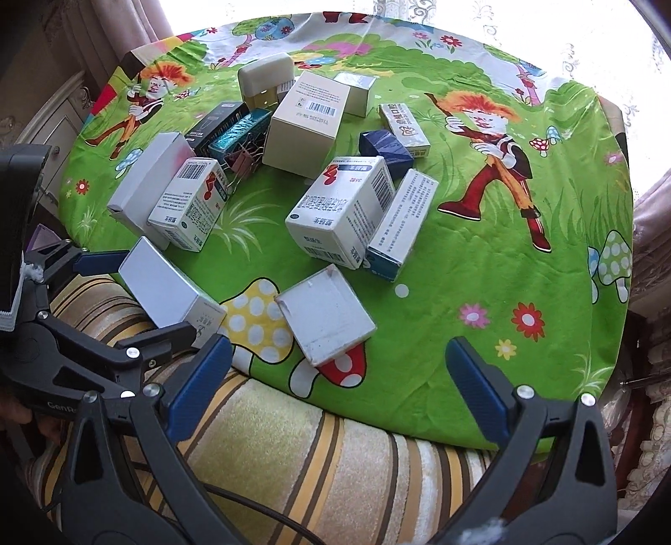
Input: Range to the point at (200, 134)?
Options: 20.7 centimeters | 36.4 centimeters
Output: 20.7 centimeters
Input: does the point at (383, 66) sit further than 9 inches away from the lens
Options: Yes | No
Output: Yes
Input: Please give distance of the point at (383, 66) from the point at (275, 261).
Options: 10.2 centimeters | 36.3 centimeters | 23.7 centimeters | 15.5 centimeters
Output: 36.3 centimeters
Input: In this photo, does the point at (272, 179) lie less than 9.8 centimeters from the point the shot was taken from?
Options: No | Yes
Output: No
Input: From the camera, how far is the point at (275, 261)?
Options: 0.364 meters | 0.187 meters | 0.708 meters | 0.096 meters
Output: 0.187 meters
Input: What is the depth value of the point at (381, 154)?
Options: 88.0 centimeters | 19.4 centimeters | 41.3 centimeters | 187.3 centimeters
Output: 19.4 centimeters
